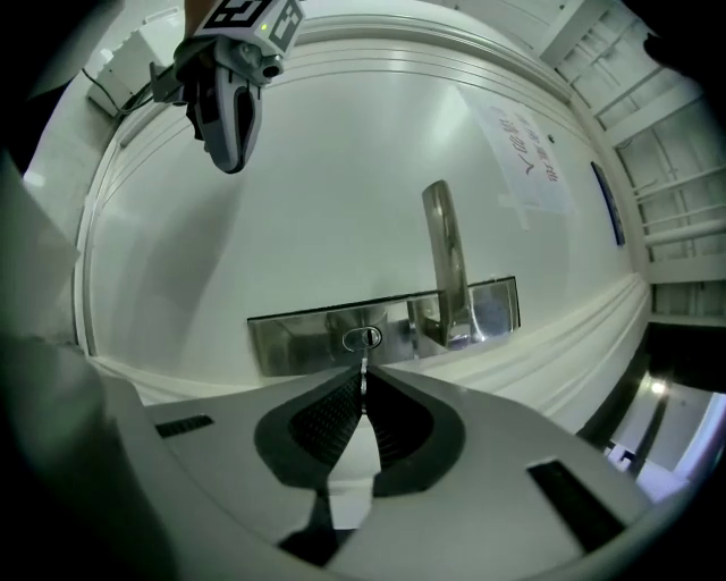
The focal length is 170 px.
At what distance from the camera does the spot at pixel (337, 212) appear?
~18.4 cm
Kindly provide the distance between the spot at pixel (369, 263) and the spot at pixel (437, 305).
~8.3 cm
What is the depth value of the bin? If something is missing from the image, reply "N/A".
N/A
